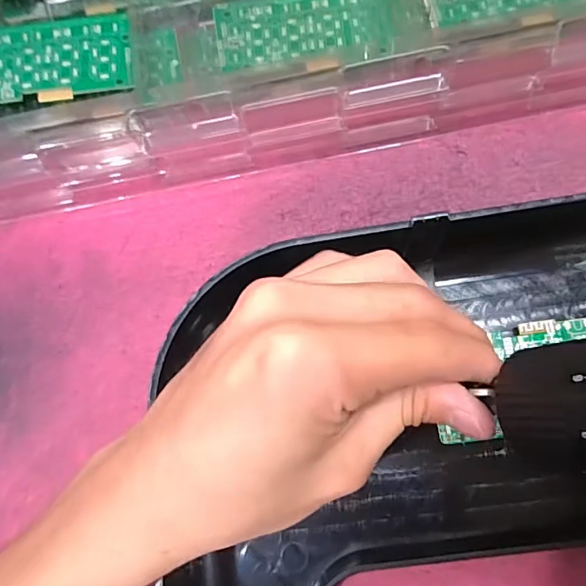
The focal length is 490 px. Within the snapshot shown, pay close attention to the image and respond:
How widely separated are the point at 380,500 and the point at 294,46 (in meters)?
0.23

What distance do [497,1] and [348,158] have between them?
109 millimetres

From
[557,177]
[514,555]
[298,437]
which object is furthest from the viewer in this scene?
[557,177]

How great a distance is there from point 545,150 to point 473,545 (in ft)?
0.65

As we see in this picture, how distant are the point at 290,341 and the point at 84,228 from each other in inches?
7.59

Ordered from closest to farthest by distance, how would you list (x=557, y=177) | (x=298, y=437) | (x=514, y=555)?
(x=298, y=437) → (x=514, y=555) → (x=557, y=177)

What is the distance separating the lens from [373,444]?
0.15 metres

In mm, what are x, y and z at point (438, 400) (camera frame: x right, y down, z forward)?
(46, 34, 149)

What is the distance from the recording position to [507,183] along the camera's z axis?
25.2 centimetres

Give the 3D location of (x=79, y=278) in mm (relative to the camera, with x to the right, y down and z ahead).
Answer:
(-114, -7, 264)

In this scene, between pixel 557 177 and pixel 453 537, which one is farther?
pixel 557 177

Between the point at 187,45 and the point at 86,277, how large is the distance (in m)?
0.14

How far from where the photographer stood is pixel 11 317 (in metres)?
0.26

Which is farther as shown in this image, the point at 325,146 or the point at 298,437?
the point at 325,146

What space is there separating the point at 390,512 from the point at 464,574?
4.1 cm

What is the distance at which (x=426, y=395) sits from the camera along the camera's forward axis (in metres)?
0.15

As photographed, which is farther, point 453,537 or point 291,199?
point 291,199

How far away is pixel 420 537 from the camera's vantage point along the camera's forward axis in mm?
211

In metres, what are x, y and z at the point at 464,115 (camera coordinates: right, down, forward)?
(0.092, -0.095, 0.261)

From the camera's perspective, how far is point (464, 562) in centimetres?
20.7

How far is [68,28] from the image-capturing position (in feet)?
0.86

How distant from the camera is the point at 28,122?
26.2cm

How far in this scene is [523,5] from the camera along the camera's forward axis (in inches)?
9.90
